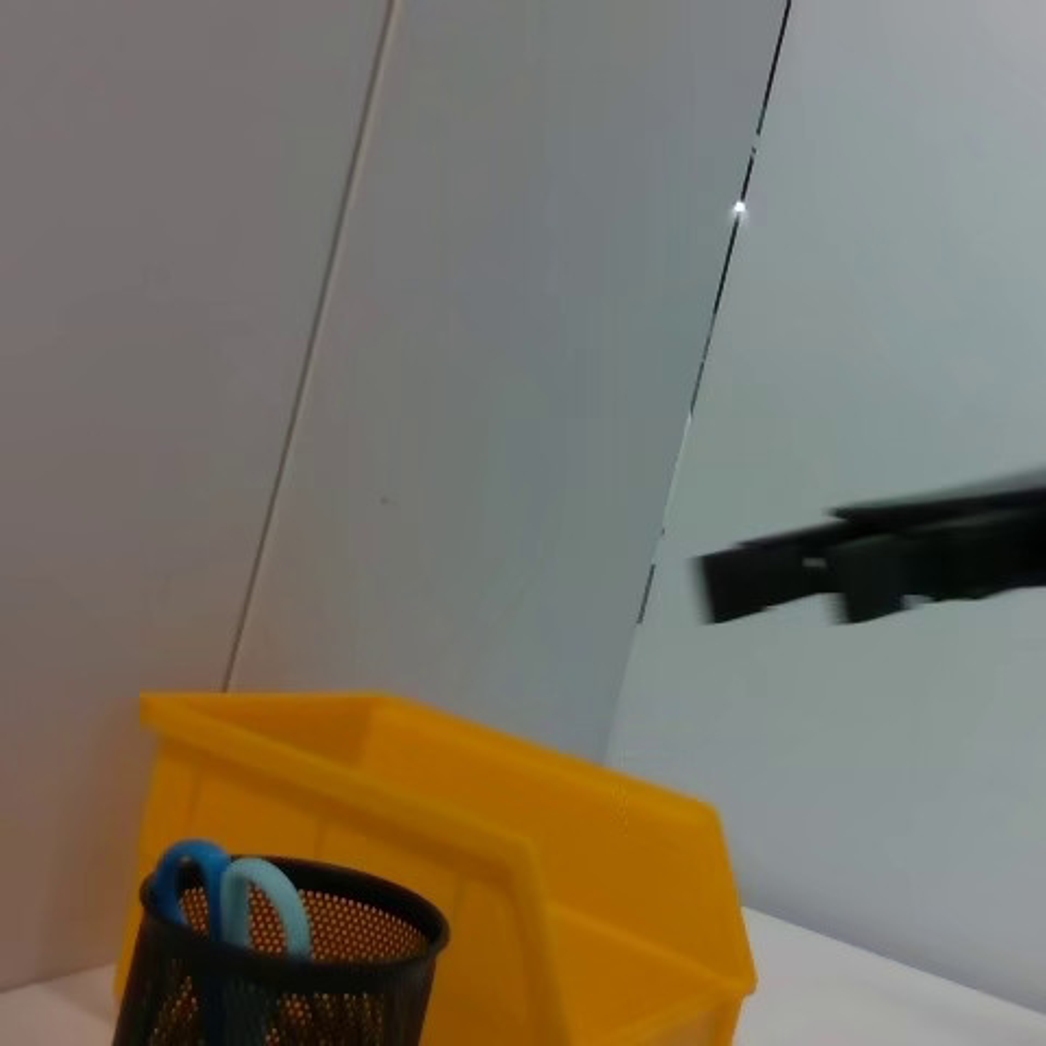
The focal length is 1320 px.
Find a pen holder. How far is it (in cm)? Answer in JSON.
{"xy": [201, 990], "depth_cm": 32.8}
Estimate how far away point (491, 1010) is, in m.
0.427
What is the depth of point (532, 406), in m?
0.750
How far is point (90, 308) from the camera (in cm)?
47.4
